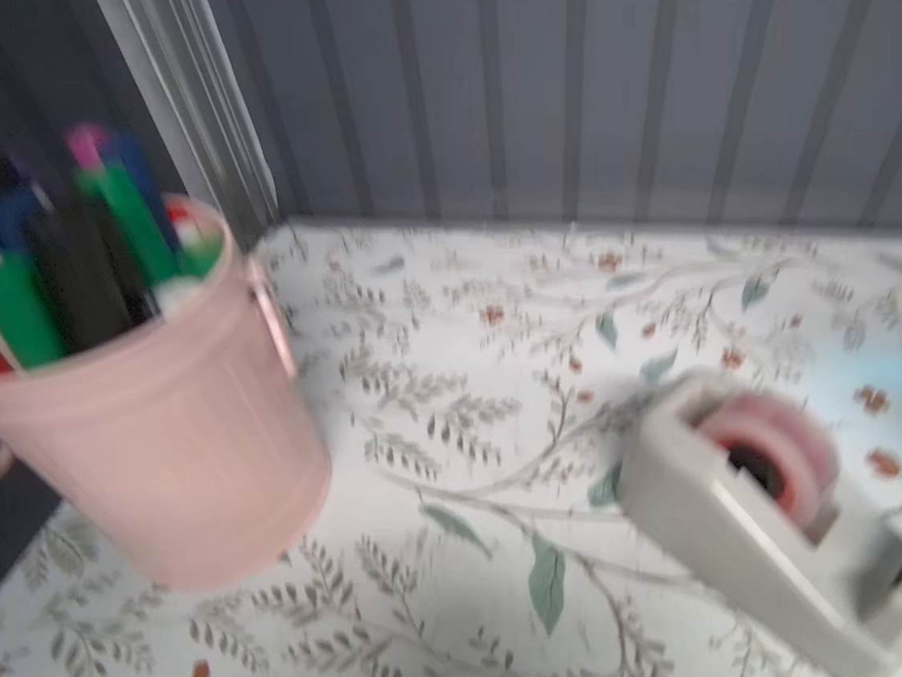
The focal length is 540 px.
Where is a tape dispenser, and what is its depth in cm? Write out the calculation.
Position in the image: (737, 490)
Edge pixels: (727, 596), (837, 458)
Apparent size = √((837 - 727)² + (596 - 458)²) = 176 px
Real size ≈ 6.4 cm
Distance from the camera = focal length · real size / apparent size = 540 · 6.4 / 176 = 19.6 cm
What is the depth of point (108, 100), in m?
0.318
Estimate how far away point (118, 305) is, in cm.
15.2
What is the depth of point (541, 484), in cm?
25.3
